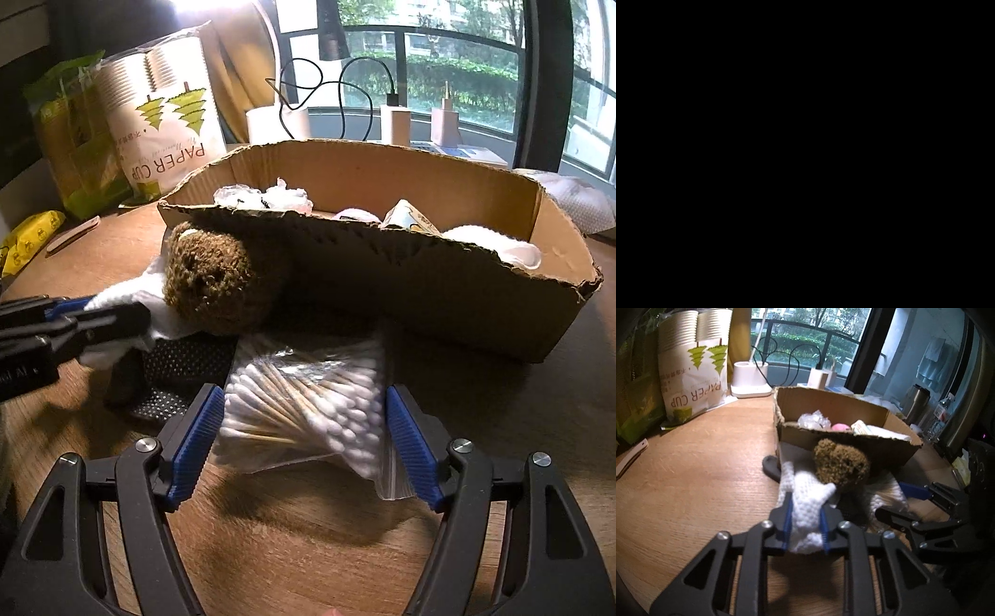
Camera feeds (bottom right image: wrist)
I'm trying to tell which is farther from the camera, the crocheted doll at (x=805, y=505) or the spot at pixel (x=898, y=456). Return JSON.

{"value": "spot at pixel (x=898, y=456)"}

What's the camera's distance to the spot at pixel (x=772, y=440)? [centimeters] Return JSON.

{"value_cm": 22.0}

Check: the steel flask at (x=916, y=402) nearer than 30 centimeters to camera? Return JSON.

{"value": false}

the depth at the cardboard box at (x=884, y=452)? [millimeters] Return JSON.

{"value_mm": 187}

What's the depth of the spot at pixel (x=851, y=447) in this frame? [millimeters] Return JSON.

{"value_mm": 148}

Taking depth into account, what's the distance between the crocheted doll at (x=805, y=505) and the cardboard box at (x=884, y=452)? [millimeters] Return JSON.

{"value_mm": 150}

